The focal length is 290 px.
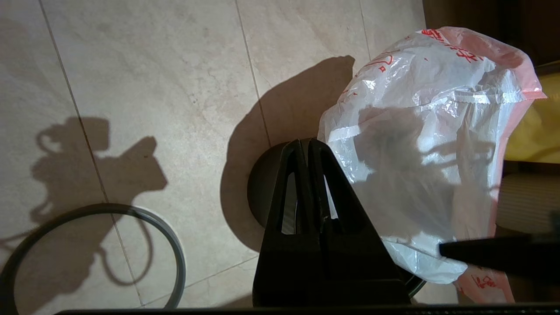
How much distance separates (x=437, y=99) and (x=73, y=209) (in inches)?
21.29

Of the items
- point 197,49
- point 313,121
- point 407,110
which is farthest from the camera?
point 313,121

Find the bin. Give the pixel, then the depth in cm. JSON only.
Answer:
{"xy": [262, 192], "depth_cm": 52.5}

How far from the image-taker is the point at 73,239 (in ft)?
1.440

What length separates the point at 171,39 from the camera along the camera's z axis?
1.631ft

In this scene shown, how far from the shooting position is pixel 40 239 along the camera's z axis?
0.419m

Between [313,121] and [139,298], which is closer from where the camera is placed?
[139,298]

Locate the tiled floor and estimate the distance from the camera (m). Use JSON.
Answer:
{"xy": [175, 87], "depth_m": 0.504}

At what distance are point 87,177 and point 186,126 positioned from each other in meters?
0.177

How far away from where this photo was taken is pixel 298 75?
0.604 m

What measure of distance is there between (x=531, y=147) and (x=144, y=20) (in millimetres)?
805

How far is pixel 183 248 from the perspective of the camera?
516 mm

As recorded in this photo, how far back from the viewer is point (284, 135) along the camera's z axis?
0.598m

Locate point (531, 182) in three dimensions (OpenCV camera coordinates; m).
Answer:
(0.576, 0.050, 0.639)

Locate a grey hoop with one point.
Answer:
[173,244]

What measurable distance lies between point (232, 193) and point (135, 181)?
0.569 feet

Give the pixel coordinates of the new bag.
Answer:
[429,144]

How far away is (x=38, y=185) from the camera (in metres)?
0.413

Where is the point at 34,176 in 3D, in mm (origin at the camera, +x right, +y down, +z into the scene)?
(-356, 22, 411)

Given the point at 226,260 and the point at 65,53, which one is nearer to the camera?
the point at 65,53

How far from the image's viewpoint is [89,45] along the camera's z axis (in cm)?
43.5
